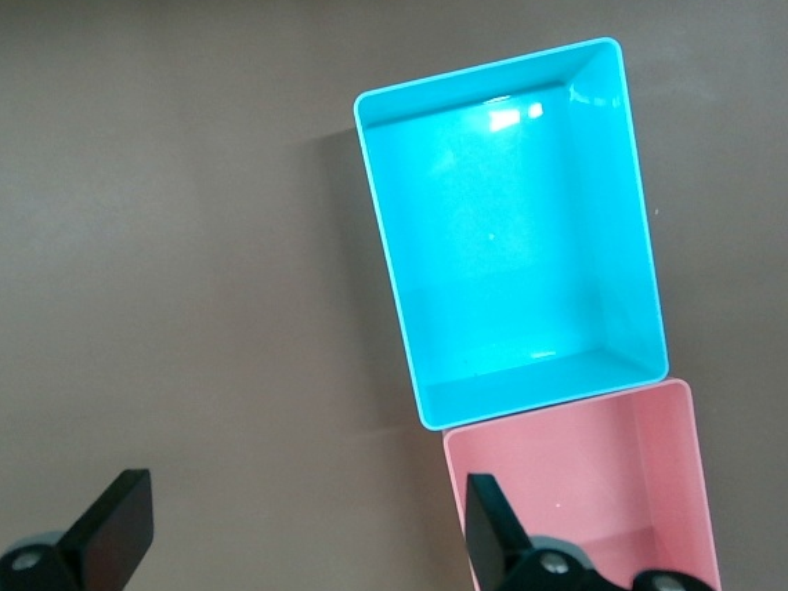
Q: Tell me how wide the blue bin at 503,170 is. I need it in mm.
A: 254 millimetres
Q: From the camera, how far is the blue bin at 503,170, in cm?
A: 57.9 centimetres
